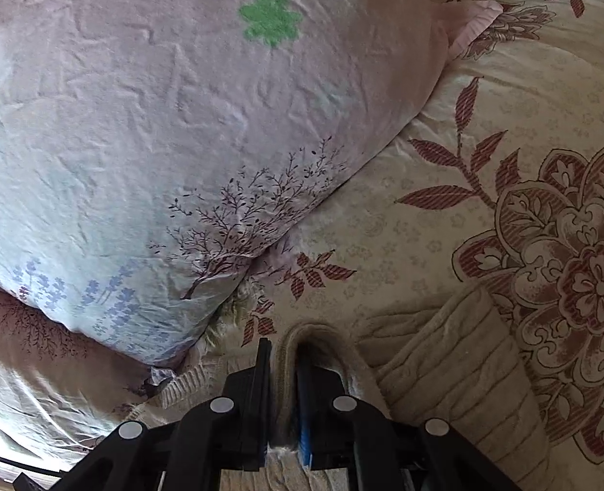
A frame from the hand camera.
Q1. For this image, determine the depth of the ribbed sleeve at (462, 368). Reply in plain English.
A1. Roughly 82 millimetres from the viewpoint.

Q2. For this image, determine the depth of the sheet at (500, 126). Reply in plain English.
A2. Roughly 126 millimetres from the viewpoint.

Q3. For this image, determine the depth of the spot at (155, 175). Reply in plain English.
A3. Roughly 116 millimetres from the viewpoint.

